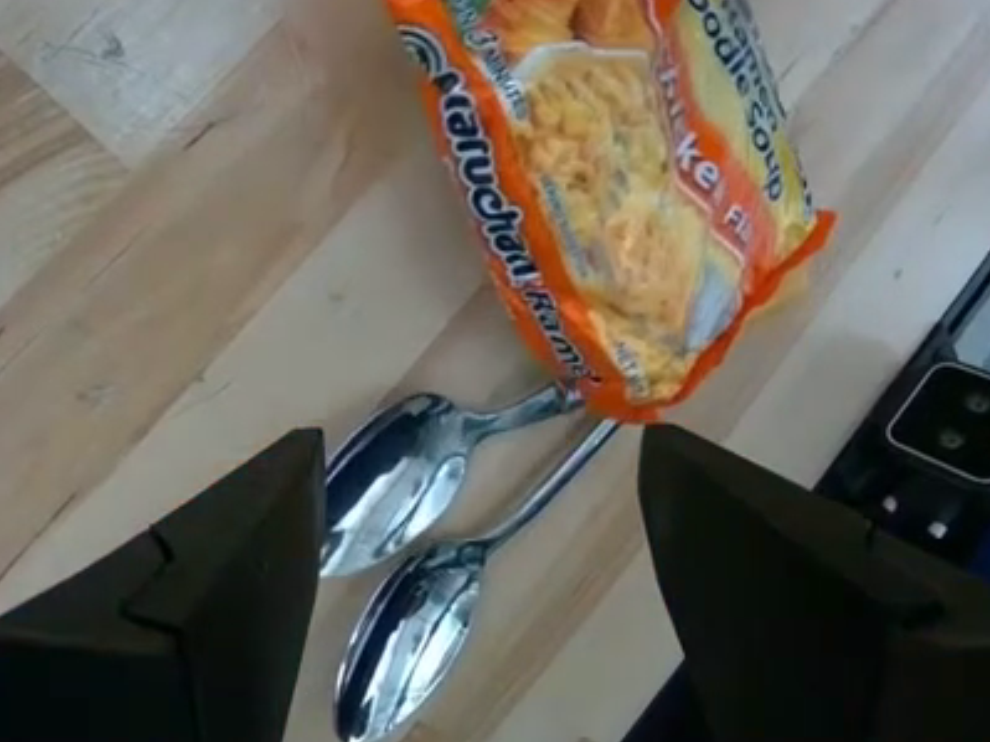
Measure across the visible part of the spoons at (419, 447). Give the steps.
Actual size ≈ 3.0 cm
Opposite edges: (387, 408), (456, 493)
Apparent size = √((456 - 387)² + (493 - 408)²) = 109 px
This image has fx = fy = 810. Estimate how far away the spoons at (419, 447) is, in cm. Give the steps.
Distance from the camera = focal length × actual size / apparent size = 810 × 3.0 / 109 = 22.3 cm
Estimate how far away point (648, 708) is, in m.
0.310
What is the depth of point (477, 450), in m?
0.234
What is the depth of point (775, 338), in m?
0.289
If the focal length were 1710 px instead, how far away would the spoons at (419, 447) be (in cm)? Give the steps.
Distance from the camera = focal length × actual size / apparent size = 1710 × 3.0 / 109 = 47.1 cm
